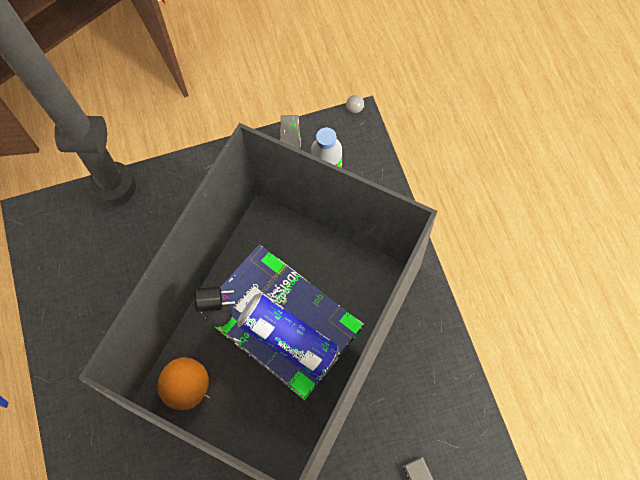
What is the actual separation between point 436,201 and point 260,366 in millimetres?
1112

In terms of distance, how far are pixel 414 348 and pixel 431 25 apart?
1.478m

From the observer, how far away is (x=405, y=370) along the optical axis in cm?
112.8

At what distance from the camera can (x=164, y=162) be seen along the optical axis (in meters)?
1.268

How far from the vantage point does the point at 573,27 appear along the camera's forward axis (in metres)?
2.330

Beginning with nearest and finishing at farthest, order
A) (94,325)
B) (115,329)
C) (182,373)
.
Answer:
(115,329) → (182,373) → (94,325)

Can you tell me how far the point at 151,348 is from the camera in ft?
3.581

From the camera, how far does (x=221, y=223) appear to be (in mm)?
1139

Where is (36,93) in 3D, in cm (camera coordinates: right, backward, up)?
(-35.2, -92.9, 18.2)

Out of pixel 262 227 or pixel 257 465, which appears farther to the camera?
pixel 262 227

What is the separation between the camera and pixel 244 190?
1173mm

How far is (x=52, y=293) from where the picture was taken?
1184 millimetres

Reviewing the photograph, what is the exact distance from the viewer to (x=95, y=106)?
225.4cm

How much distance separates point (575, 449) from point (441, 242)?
2.066 ft

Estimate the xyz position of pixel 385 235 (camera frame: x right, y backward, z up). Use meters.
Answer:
(0.099, -1.127, 0.007)

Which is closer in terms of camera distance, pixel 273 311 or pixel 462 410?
pixel 273 311

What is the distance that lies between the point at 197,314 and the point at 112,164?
0.269 meters
